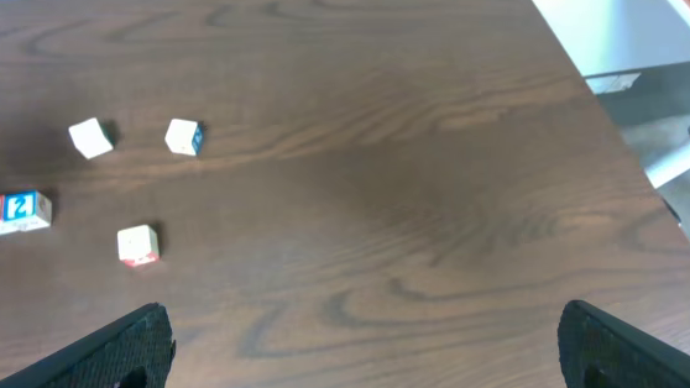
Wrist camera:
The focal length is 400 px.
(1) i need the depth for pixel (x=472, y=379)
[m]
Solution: I'd say 0.42 meters.
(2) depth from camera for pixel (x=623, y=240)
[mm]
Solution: 501 millimeters or so.
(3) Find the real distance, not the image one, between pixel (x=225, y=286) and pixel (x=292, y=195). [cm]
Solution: 13 centimeters
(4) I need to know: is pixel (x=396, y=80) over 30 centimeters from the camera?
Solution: yes
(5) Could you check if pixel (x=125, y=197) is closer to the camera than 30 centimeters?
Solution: no
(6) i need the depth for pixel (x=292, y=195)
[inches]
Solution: The camera is 19 inches from pixel (x=292, y=195).
